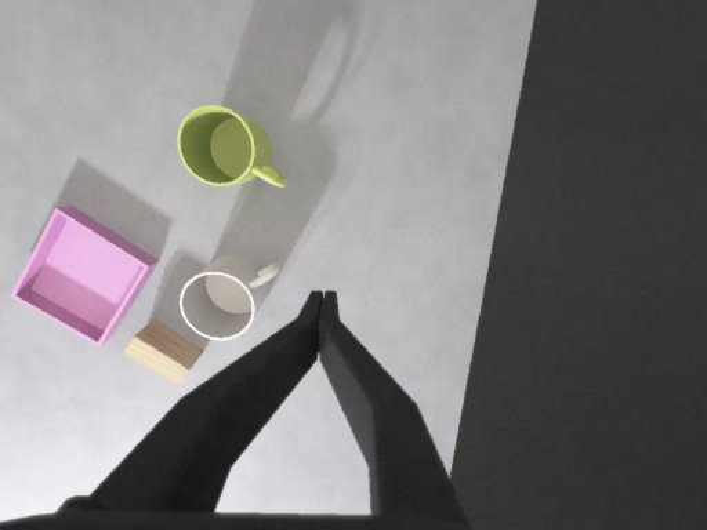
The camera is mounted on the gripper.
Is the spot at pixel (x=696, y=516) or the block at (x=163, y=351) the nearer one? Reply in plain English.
I'd say the block at (x=163, y=351).
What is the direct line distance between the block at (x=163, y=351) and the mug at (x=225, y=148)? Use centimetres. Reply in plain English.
Just about 28.6 centimetres.
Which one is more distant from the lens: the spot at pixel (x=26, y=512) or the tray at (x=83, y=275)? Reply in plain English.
The spot at pixel (x=26, y=512) is the more distant one.
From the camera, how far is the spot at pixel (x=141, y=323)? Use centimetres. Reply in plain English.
I'd estimate 51.4 centimetres.
